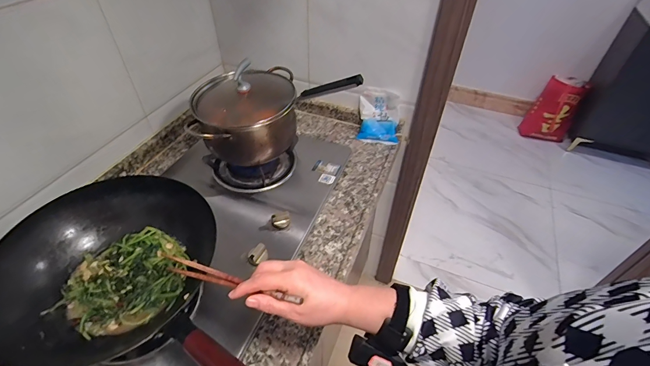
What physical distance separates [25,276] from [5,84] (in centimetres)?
37.6

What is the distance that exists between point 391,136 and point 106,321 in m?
0.794

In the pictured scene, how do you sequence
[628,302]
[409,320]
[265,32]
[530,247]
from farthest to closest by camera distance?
[530,247] → [265,32] → [409,320] → [628,302]

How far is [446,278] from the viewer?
1688mm

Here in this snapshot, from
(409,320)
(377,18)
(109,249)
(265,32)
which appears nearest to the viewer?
(409,320)

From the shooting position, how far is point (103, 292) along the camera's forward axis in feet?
1.751

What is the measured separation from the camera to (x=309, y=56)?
98.1cm

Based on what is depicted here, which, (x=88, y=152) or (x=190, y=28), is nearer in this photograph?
(x=88, y=152)

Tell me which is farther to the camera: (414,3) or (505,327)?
(414,3)

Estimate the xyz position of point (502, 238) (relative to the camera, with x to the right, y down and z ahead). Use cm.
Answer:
(100.8, 31.5, 189.2)

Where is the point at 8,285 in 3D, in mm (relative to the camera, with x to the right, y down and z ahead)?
(-447, 144, 472)

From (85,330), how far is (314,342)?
34.9cm

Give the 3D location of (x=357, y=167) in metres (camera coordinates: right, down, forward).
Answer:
(0.089, -0.042, 0.904)

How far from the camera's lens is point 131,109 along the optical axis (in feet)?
2.696

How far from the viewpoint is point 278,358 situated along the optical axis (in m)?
0.548

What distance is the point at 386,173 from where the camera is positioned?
878 millimetres

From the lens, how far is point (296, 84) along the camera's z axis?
105.7cm

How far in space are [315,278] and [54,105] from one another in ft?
2.219

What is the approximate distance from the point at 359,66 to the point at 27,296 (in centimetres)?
86.1

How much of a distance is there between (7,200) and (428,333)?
811mm

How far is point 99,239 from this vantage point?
0.600m

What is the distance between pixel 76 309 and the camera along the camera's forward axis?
0.517 metres

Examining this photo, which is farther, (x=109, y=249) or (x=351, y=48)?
(x=351, y=48)
